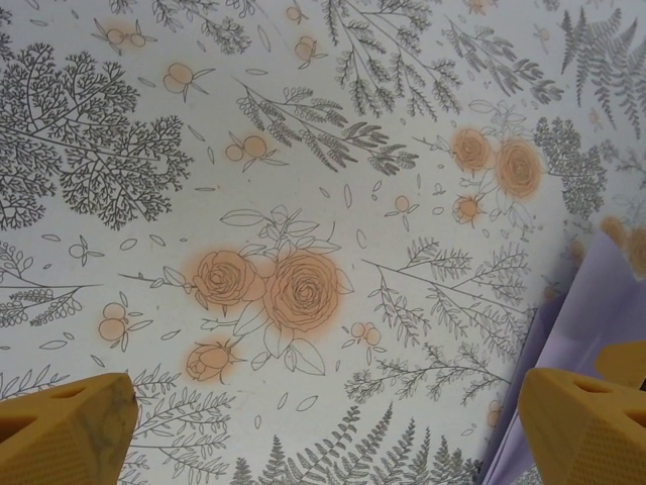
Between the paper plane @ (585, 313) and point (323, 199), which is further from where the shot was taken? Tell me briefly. The paper plane @ (585, 313), I'd say.
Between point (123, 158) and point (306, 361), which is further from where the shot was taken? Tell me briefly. Point (306, 361), I'd say.
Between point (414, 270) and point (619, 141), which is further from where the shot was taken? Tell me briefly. Point (619, 141), I'd say.
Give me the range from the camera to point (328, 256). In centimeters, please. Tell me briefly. 21.3 cm, roughly.
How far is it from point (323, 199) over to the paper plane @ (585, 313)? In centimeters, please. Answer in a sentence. I get 21.1 cm.
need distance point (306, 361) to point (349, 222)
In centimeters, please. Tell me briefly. About 7.7 cm apart.
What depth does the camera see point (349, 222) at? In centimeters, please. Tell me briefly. Approximately 21.8 cm.
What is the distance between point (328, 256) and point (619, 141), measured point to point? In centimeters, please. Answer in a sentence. It comes to 26.7 cm.
